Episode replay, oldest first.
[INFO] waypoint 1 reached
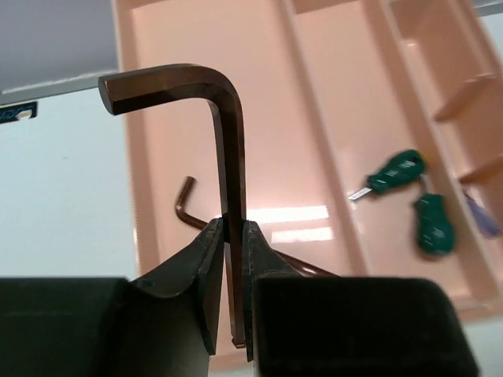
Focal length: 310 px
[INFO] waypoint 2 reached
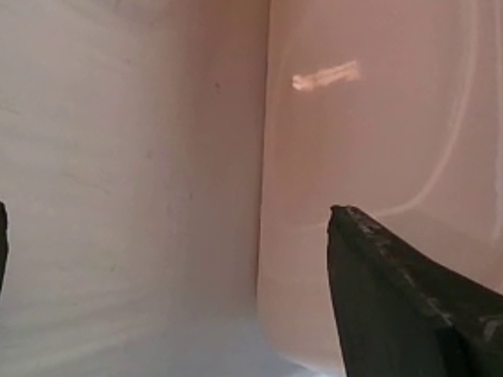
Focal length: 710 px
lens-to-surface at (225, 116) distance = 301mm.
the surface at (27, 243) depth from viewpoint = 177mm.
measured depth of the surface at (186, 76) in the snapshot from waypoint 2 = 264mm.
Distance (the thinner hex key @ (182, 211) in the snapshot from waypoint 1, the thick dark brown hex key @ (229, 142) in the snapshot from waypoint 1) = 162mm.
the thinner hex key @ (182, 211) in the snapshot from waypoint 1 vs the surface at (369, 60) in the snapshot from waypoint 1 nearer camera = The thinner hex key @ (182, 211) in the snapshot from waypoint 1.
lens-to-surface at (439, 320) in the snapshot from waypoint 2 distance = 88mm.
